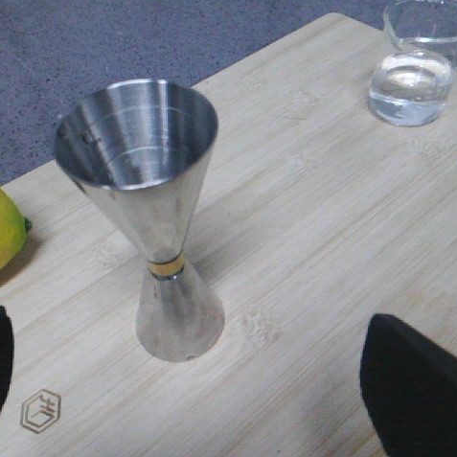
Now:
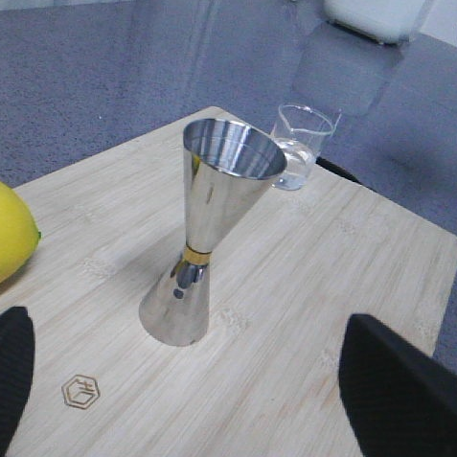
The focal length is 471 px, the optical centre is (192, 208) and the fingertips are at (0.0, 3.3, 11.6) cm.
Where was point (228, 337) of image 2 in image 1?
[243, 353]
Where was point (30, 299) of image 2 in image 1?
[23, 294]
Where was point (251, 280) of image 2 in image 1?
[304, 269]
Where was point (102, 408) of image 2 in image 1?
[57, 434]
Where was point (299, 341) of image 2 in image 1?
[350, 366]
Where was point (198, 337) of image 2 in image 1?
[199, 352]
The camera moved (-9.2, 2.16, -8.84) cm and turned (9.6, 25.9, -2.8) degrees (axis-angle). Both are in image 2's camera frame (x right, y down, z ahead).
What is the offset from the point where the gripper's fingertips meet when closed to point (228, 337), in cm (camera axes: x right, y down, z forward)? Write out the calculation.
Same point in image 1: (243, 353)
Lens distortion: small
Corrected for the turn = (243, 353) rotated by (-9.6, -25.9, 2.8) degrees = (8, 456)
Shift in x = 8 - 228 = -220 px
Pixels from centre = 8 - 192 = -184 px
Depth = (focal length * move right - pixels from centre * move ahead) / shift = (471 * (-9.2) - (-184) * (-8.84)) / (-220) = (-4333.2 - 1626.56) / (-220) = -5959.76 / (-220) = 27.1 cm
Right of the camera = (x - centre x) * depth / focal length = (228 - 192) * 27.1 / 471 = 2.1 cm
Down from the camera = (y - centre y) * depth / focal length = (337 - 208) * 27.1 / 471 = 7.4 cm
From the fingertips = (right, down, depth) - fingertips = (2.1, 7.4, 27.1) - (0.0, 3.3, 11.6) = (2.1, 4.1, 15.5) cm
Between the fingers? no
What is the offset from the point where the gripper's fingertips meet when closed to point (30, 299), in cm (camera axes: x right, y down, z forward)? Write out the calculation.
Same point in image 1: (23, 294)
Lens distortion: small
Corrected for the turn = (23, 294) rotated by (-9.6, -25.9, 2.8) degrees = (-321, 410)
Shift in x = -321 - 30 = -351 px
Pixels from centre = -321 - 192 = -513 px
Depth = (focal length * move right - pixels from centre * move ahead) / shift = (471 * (-9.2) - (-513) * (-8.84)) / (-351) = (-4333.2 - 4534.92) / (-351) = -8868.12 / (-351) = 25.3 cm
Right of the camera = (x - centre x) * depth / focal length = (30 - 192) * 25.3 / 471 = -8.7 cm
Down from the camera = (y - centre y) * depth / focal length = (299 - 208) * 25.3 / 471 = 4.9 cm
From the fingertips = (right, down, depth) - fingertips = (-8.7, 4.9, 25.3) - (0.0, 3.3, 11.6) = (-8.7, 1.6, 13.7) cm
Between the fingers? no
